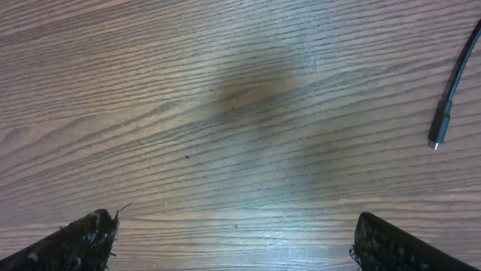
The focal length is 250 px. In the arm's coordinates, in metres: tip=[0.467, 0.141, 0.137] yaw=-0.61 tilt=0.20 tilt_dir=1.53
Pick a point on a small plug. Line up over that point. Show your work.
Small plug: at (441, 123)
Where the gripper would land: (255, 133)
Error right in the picture ≈ 0.156 m
Error up in the picture ≈ 0.016 m
Picture right, in the arm's axes = (cos(yaw), sin(yaw)) = (cos(-0.61), sin(-0.61)) = (0.820, -0.573)
Picture up, in the arm's axes = (-sin(yaw), cos(yaw)) = (0.573, 0.820)
Move = error right · picture right + error up · picture up = 0.156 · (0.820, -0.573) + 0.016 · (0.573, 0.820) = (0.137, -0.076) m
Target = tip + move = (0.467, 0.141) + (0.137, -0.076) = (0.604, 0.065) m
Distance to move = √(0.137² + (-0.076)²) = 0.157 m
Lined up before the move (within 0.02 m)? 0.157 ≥ 0.02, so no
